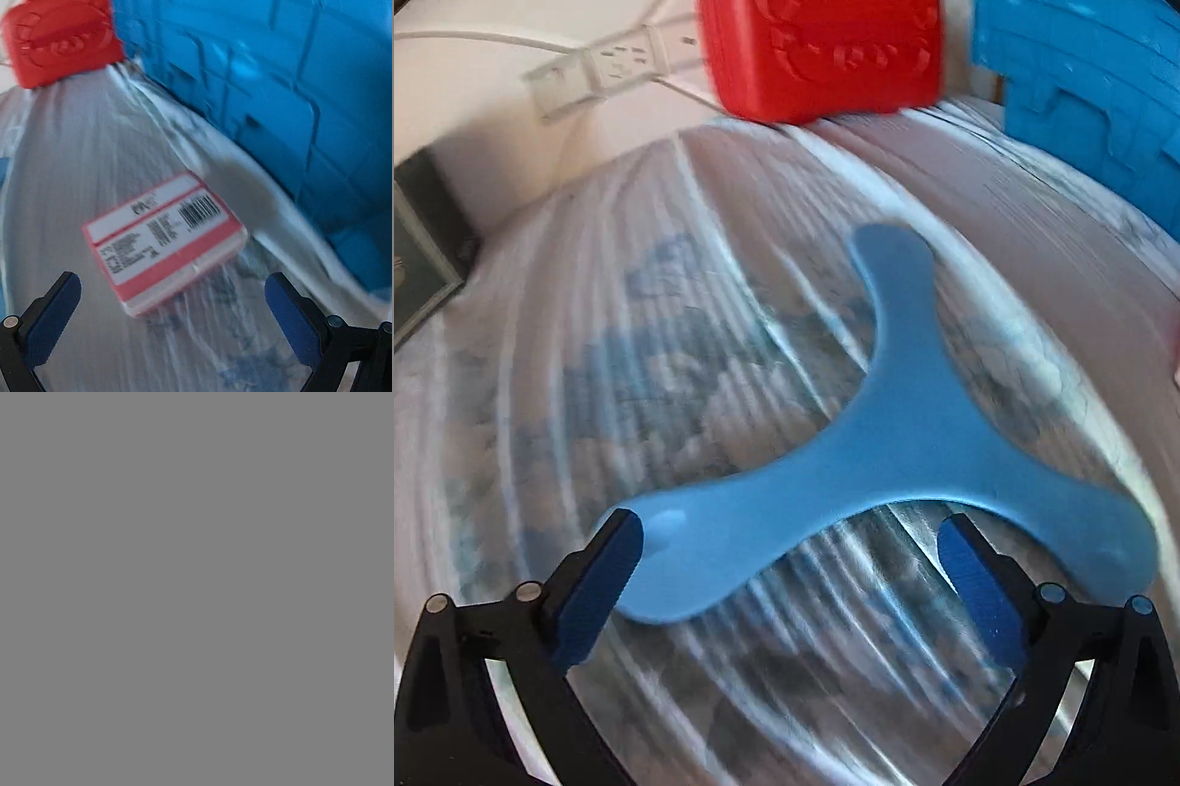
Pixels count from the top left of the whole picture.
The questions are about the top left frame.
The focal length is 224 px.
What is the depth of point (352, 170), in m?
0.100
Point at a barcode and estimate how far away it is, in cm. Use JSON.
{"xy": [200, 210], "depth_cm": 17.1}
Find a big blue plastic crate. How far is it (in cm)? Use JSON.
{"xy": [305, 70], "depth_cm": 9.3}
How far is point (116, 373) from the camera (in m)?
0.153
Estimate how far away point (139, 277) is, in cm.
14.7
